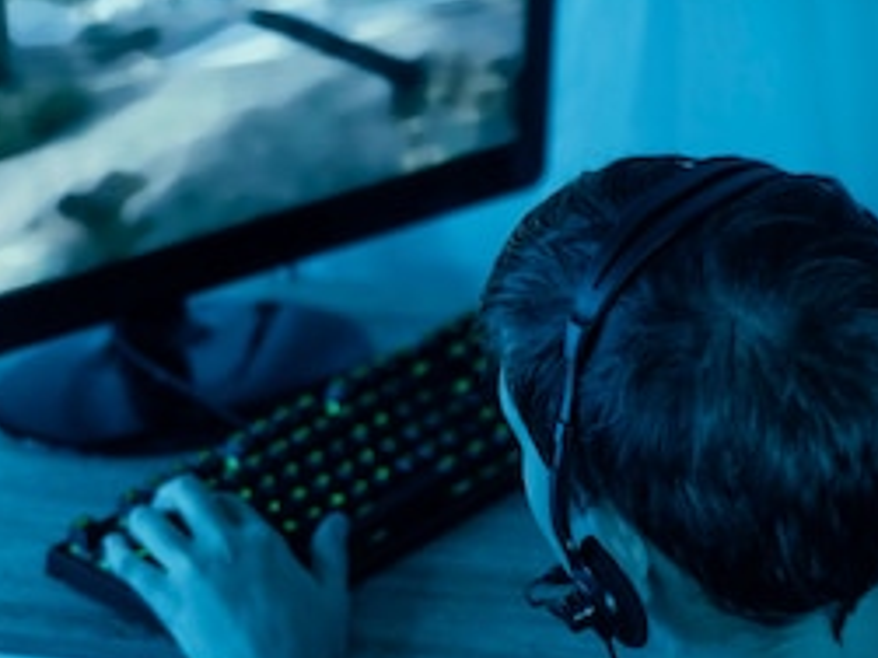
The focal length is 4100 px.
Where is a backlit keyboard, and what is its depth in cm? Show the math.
Position in the image: (348, 460)
Endpoints: (50, 565), (498, 411)
Size in the image = √((498 - 50)² + (565 - 411)²) = 474 px
Real size ≈ 27.6 cm
Depth = focal length · real size / size in the image = 4100 · 27.6 / 474 = 238.7 cm
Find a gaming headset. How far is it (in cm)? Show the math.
Position in the image: (610, 274)
Endpoints: (568, 624), (683, 162)
Size in the image = √((683 - 568)² + (624 - 162)²) = 476 px
Real size ≈ 21.8 cm
Depth = focal length · real size / size in the image = 4100 · 21.8 / 476 = 187.8 cm
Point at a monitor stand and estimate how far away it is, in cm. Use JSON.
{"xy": [173, 376], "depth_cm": 250.0}
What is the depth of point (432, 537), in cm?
236.1
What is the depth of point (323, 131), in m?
2.498
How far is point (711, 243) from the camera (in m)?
1.847
